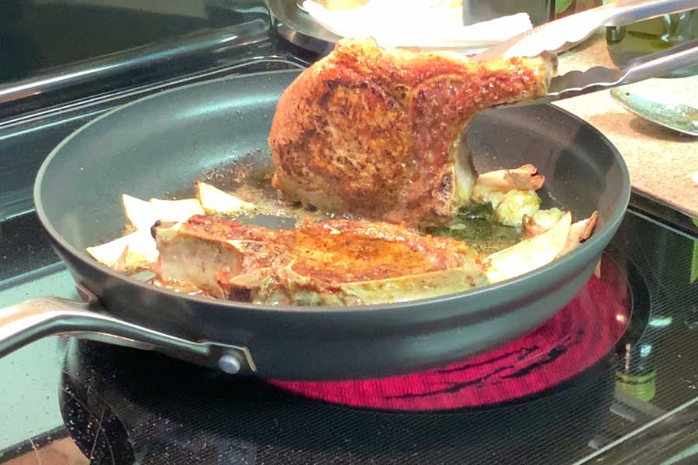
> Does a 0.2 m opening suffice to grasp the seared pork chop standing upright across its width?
yes
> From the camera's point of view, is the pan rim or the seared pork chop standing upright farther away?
seared pork chop standing upright
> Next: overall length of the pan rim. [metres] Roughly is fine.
0.26
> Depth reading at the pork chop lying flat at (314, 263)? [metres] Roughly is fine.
0.58
